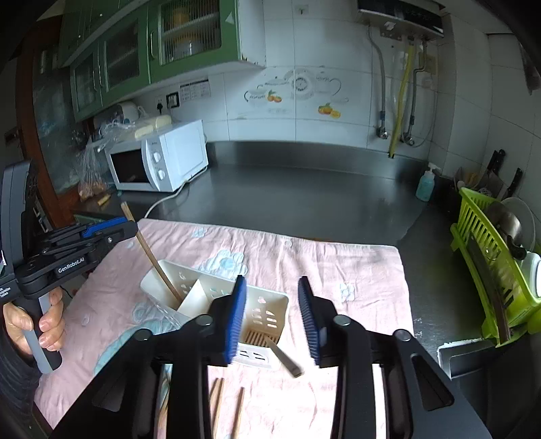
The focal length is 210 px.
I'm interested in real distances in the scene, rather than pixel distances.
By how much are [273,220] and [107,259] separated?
519mm

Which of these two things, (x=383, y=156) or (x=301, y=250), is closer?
(x=301, y=250)

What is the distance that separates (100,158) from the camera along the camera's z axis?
2.806 ft

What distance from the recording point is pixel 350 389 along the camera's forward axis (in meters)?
0.044

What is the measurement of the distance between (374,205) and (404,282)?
0.355m

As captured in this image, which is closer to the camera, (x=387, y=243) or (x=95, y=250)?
(x=95, y=250)

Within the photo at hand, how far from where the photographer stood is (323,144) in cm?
85.7

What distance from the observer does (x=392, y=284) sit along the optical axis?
38.2 cm

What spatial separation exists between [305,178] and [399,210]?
39.7 cm

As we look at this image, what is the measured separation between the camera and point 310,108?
2.589ft

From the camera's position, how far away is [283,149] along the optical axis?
91.8 centimetres

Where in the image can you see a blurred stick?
(282, 355)

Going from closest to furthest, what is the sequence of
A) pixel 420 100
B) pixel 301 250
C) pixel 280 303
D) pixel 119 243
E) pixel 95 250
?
pixel 95 250 < pixel 280 303 < pixel 301 250 < pixel 119 243 < pixel 420 100

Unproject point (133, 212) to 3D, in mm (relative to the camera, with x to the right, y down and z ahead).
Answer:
(-550, -71, 712)

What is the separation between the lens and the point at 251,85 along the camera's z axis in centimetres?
77.2

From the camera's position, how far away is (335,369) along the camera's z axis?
263mm

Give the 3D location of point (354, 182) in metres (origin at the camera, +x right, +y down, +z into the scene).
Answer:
(0.354, -0.198, 0.807)

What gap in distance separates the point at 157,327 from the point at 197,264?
0.583ft
